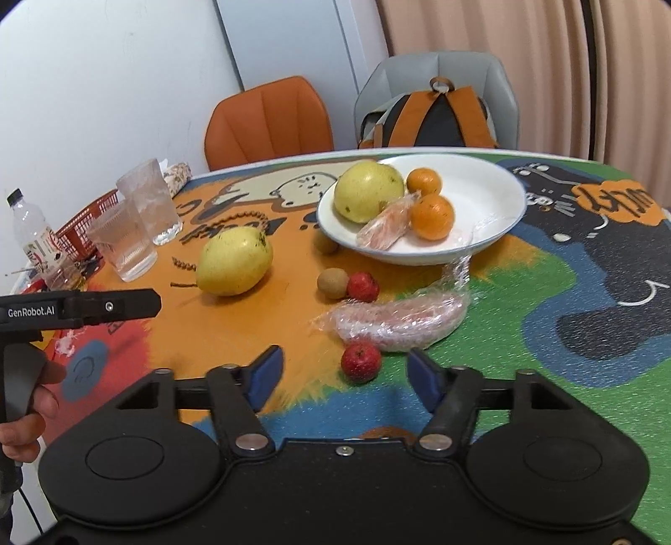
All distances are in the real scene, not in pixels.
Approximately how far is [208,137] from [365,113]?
60.4 cm

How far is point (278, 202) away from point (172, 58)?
914mm

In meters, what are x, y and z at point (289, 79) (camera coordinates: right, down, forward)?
(-0.202, -0.730, 0.981)

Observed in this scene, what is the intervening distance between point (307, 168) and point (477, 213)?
0.333m

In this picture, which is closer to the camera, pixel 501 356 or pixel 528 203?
pixel 501 356

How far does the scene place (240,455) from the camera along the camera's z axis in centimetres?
5.2

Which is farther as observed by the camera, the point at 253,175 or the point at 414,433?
the point at 253,175

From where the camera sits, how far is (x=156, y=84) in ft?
2.499

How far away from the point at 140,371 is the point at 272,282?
0.526ft

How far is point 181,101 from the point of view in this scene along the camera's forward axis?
87.4 centimetres

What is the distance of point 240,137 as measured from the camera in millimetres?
1050

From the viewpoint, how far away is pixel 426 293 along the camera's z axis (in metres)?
0.219

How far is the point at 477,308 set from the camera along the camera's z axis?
0.219m

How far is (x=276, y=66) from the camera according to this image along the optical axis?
0.991 metres

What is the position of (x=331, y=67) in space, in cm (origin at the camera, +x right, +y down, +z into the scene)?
(-4.9, -75.7, 95.0)

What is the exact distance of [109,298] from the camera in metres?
0.143

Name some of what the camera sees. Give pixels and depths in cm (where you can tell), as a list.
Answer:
- red basket (84, 220): 52.0 cm
- big yellow pear (234, 261): 26.0 cm
- yellow-green pear (367, 192): 28.6 cm
- water bottle (32, 231)
- red fruit (363, 286): 23.8 cm
- white plate (491, 197): 29.3 cm

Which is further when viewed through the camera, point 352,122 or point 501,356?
point 352,122
